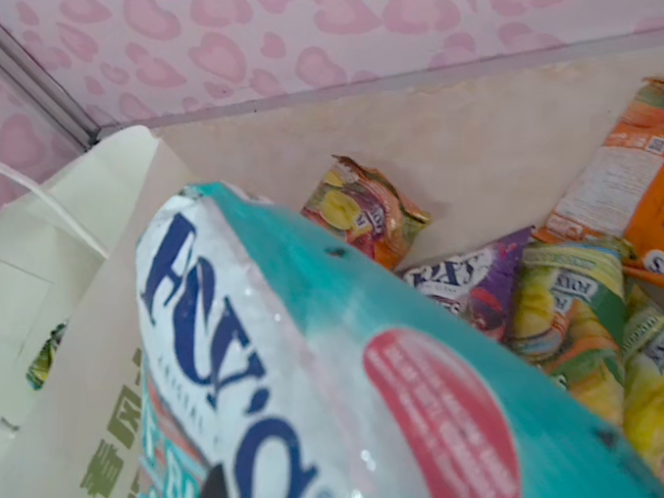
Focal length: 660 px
From the viewpoint of this photo, the point at (200, 188) is 10.8 centimetres away.
The camera's distance to the point at (479, 257) comes out to 46.4 centimetres.
In this image, the depth of the point at (275, 496) is roughly 7.6 centimetres.
For the point at (567, 132) versus the point at (277, 85), closer to the camera is the point at (567, 132).
